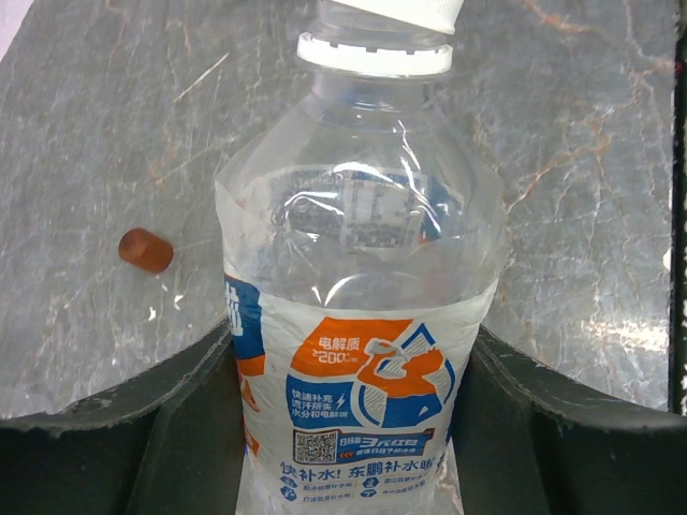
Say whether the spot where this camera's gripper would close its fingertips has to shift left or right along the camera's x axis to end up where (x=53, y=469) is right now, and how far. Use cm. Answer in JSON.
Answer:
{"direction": "left", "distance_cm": 3.3}

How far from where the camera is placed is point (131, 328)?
368 millimetres

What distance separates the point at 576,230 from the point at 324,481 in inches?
9.38

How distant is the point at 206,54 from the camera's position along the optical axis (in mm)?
453

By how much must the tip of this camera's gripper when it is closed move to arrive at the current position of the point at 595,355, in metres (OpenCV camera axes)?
(0.140, 0.037, 0.108)

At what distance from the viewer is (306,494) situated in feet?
0.389

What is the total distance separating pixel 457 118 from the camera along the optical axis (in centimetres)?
34.0

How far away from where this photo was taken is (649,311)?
256 mm

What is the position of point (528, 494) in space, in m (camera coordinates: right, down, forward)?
(0.029, 0.037, 0.072)

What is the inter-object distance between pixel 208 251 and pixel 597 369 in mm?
282

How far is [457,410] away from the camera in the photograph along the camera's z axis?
11.7 cm

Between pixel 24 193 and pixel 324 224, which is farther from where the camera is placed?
pixel 24 193

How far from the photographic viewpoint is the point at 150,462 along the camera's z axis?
0.065 m

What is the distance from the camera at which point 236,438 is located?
0.364ft

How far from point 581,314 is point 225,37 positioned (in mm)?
402

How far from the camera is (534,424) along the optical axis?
0.070m

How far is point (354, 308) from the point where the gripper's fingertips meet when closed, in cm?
6.2

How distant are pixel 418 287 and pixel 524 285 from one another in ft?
0.718

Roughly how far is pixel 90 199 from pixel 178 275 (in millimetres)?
139

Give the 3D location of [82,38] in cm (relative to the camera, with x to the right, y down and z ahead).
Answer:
(-29.7, -25.0, 53.3)

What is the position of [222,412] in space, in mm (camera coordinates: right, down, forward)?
(-26, 33, 100)

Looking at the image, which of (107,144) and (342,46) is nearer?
(342,46)

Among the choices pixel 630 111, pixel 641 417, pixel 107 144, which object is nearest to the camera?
pixel 641 417

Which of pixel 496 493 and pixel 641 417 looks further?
pixel 496 493

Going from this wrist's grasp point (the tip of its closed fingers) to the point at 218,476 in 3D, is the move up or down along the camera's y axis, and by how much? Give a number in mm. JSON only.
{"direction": "down", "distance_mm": 27}

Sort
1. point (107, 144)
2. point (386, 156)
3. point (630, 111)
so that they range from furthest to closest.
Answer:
point (107, 144), point (630, 111), point (386, 156)

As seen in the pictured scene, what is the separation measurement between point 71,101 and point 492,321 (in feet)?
1.579
